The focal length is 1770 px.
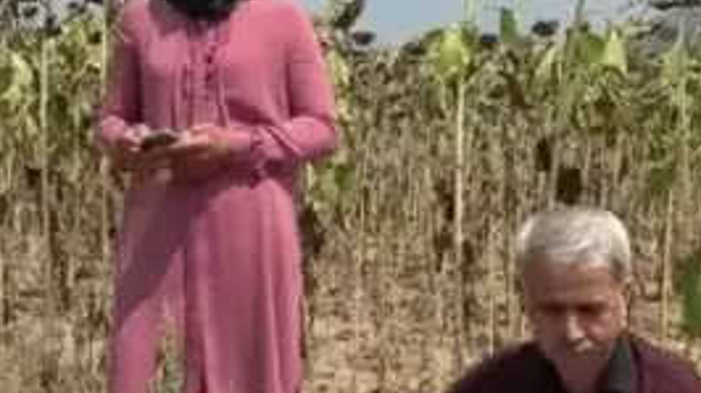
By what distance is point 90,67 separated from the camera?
18.0 ft

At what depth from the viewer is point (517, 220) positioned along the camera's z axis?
6690 mm

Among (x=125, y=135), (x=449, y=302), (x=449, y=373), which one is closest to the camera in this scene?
(x=125, y=135)

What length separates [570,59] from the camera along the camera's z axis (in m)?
3.74

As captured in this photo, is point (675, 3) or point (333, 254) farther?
point (333, 254)

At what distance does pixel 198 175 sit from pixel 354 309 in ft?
10.4

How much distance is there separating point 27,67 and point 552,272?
3.77 metres

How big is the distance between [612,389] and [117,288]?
114 cm

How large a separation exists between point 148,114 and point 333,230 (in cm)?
297

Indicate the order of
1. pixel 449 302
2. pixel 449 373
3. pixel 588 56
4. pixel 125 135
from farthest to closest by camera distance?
pixel 449 302, pixel 449 373, pixel 588 56, pixel 125 135

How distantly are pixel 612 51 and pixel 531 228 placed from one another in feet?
4.66

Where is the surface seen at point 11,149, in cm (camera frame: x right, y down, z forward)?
(-128, -18, 680)

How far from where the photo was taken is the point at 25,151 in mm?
6507

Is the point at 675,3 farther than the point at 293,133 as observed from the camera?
Yes

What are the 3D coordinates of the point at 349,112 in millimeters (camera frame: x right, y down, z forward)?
(-4, -282, 5971)

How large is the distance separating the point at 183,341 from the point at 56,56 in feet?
10.0

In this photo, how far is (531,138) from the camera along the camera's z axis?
25.5ft

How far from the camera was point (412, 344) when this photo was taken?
6.50 metres

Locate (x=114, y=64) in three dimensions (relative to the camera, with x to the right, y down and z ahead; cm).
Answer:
(-44, -24, 332)

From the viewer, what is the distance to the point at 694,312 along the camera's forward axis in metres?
2.75

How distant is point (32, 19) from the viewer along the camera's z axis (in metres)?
5.81

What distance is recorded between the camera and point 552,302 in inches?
94.9

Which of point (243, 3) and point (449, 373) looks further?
point (449, 373)
